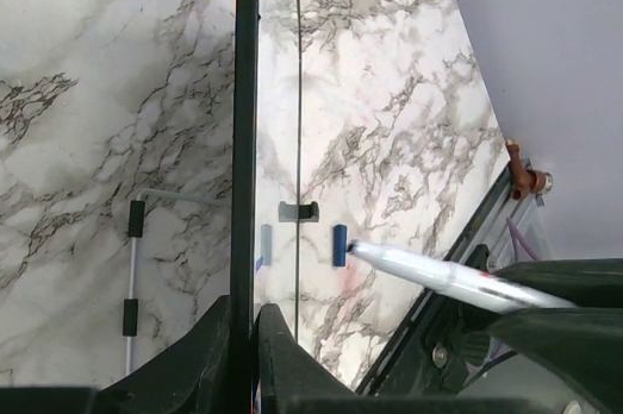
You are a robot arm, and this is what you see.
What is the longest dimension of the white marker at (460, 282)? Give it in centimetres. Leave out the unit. 6
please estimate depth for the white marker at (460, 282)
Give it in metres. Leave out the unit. 0.13
